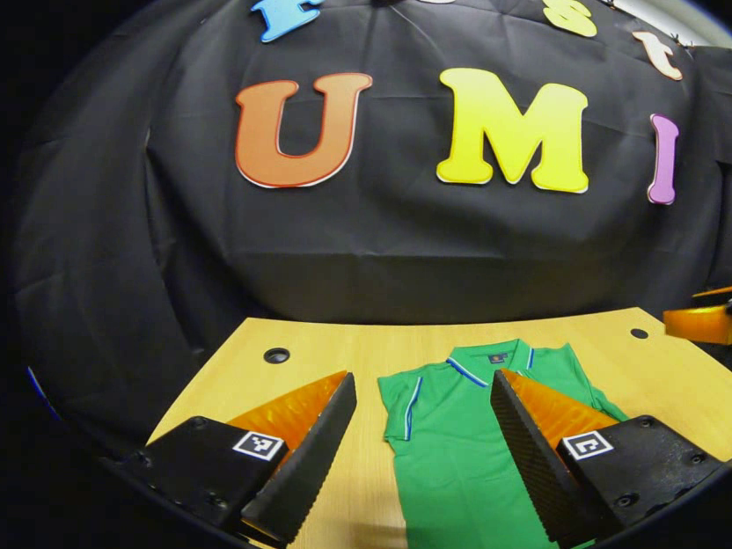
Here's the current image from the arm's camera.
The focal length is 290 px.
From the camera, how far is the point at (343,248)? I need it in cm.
54.7
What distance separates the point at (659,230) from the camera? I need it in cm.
42.4
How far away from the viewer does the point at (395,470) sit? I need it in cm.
25.4
